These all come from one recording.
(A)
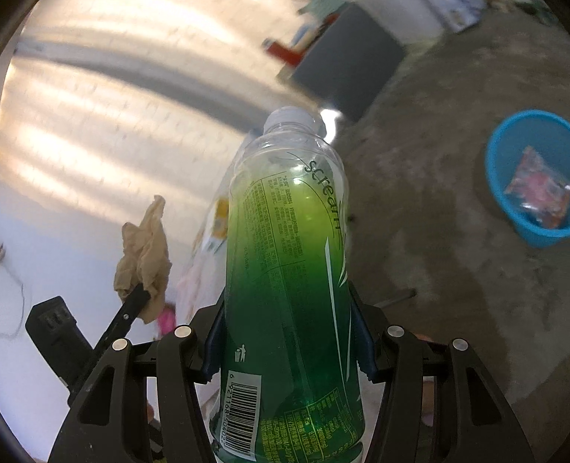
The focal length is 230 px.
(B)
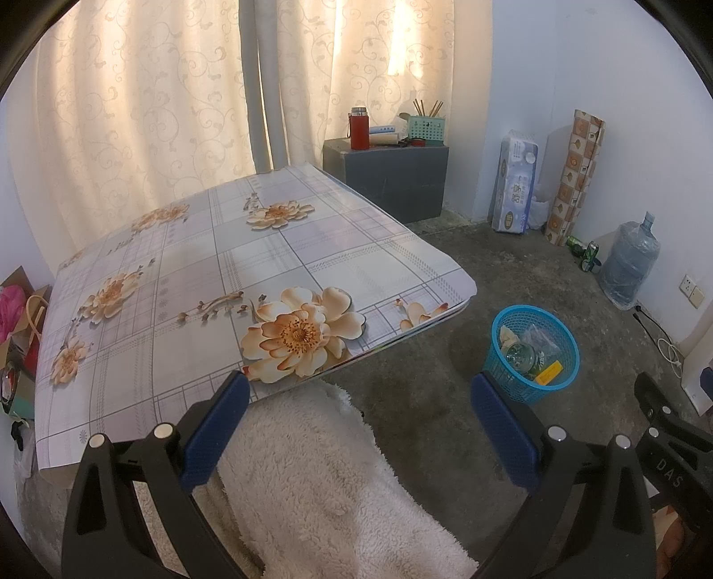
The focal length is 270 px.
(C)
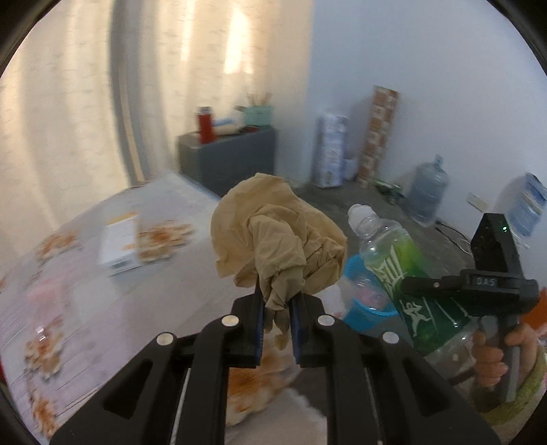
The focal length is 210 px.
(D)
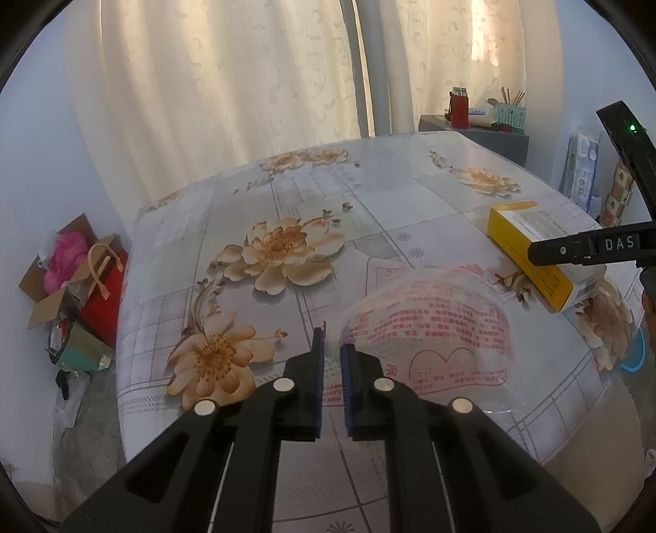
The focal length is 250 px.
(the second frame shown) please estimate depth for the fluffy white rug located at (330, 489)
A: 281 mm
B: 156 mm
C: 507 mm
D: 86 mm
B
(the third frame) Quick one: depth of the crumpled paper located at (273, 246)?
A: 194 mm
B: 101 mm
B
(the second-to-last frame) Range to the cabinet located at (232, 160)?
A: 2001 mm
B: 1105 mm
B
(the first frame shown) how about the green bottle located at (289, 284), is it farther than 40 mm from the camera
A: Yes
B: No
A
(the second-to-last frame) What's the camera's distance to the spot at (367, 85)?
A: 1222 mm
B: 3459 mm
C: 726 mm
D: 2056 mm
A
